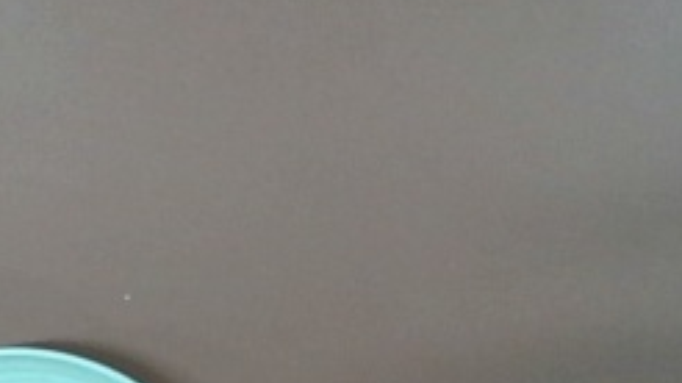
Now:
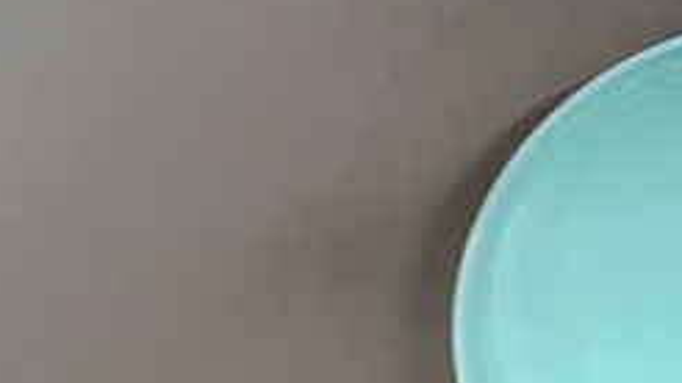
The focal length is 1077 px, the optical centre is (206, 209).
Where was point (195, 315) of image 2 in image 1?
out of view
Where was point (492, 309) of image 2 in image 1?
out of view
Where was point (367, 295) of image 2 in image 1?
out of view
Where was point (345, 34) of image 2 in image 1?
out of view
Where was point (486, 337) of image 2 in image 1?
out of view
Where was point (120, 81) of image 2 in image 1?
out of view
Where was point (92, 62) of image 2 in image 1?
out of view
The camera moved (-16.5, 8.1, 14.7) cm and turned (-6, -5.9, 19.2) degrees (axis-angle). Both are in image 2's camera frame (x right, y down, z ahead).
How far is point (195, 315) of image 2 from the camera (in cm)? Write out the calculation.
Match in image 1: out of view, so can't triangulate
Depth by eye ≈ 39.6 cm
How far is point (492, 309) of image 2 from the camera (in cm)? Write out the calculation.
Match in image 1: out of view, so can't triangulate
Depth by eye ≈ 37.6 cm
